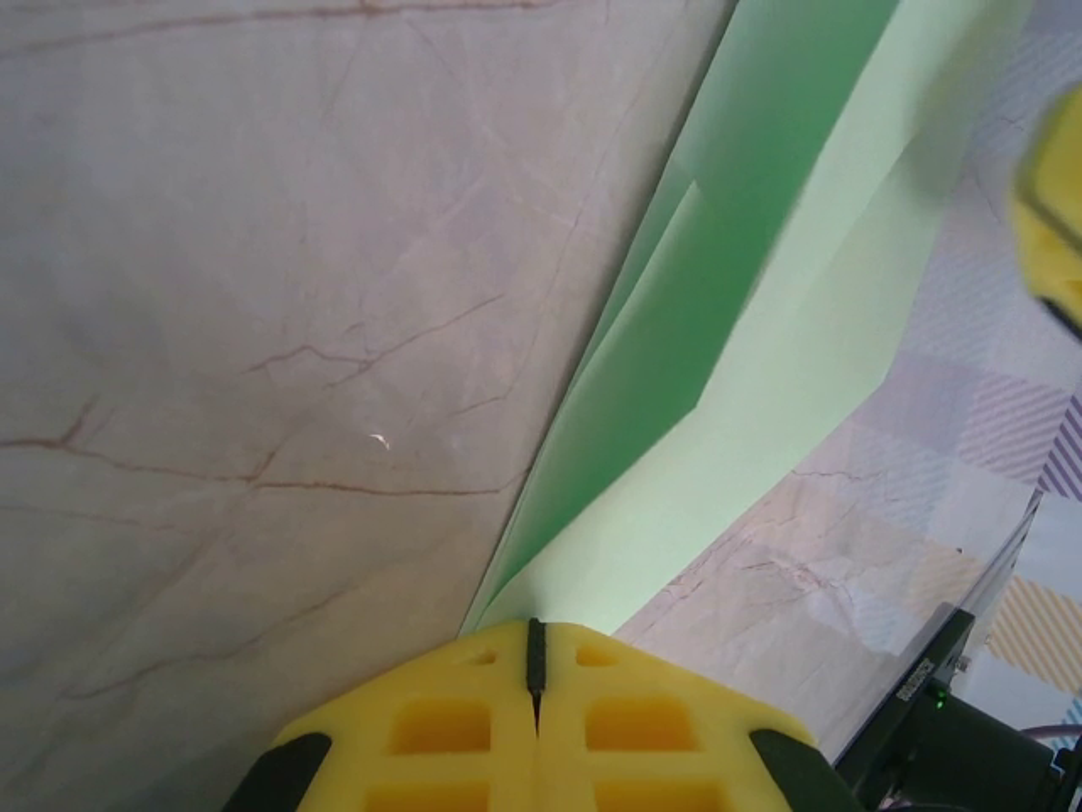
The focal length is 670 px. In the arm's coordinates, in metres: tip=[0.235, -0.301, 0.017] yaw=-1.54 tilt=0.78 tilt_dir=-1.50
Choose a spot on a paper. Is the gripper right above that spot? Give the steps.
Paper: at (753, 320)
Spot straight below the gripper: (521, 647)
Offset right in the picture: about 0.050 m
Offset up in the picture: about 0.038 m
Picture right, in the arm's axes = (cos(yaw), sin(yaw)) = (cos(-1.54), sin(-1.54)) = (0.031, -1.000)
Picture up, in the arm's axes = (-sin(yaw), cos(yaw)) = (1.000, 0.031)
Move = offset right * picture right + offset up * picture up = 0.050 * (0.031, -1.000) + 0.038 * (1.000, 0.031) = (0.040, -0.049) m
Target = tip + move = (0.235, -0.301) + (0.040, -0.049) = (0.275, -0.350) m
Distance to move = sqrt(0.040^2 + (-0.049)^2) = 0.063 m
Lined up (within 0.02 m)? 0.063 >= 0.02, so no
